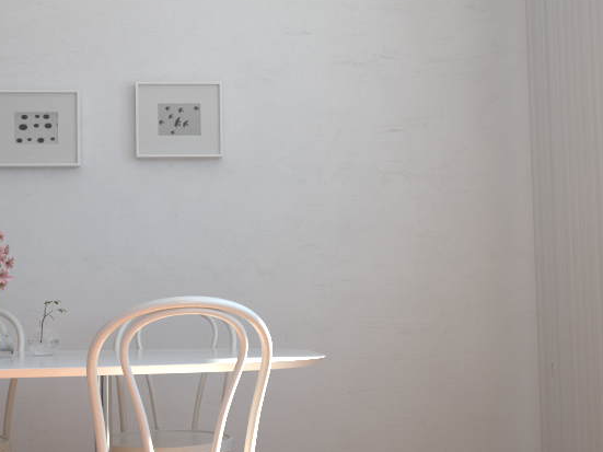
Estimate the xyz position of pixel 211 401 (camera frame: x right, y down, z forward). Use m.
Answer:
(-0.32, 0.63, 3.46)

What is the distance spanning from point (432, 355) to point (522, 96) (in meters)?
1.03

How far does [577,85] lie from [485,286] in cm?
86

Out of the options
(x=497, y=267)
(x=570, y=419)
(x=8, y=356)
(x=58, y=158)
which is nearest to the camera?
(x=8, y=356)

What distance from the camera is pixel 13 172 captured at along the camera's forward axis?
3431 mm

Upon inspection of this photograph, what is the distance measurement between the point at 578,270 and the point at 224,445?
1.26 m

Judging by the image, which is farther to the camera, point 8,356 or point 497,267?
point 497,267

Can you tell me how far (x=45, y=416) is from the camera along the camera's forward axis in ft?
11.1

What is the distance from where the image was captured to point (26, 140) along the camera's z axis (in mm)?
3405

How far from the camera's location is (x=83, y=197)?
346 centimetres

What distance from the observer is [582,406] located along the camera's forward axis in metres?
3.10

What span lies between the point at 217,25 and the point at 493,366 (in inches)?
63.6

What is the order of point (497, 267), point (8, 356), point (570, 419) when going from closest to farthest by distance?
1. point (8, 356)
2. point (570, 419)
3. point (497, 267)

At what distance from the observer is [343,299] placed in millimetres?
3563

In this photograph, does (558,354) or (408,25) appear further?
(408,25)

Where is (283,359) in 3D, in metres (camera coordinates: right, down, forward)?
(-0.04, 0.31, 2.26)

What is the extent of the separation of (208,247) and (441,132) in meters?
0.97

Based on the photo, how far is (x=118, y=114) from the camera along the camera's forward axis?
3.50m

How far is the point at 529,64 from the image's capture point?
351cm

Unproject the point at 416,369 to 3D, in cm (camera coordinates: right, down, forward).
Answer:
(42, 53, 358)

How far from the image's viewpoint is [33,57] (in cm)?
348

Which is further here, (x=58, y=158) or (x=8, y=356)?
(x=58, y=158)

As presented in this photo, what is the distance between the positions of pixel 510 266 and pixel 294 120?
3.17 ft
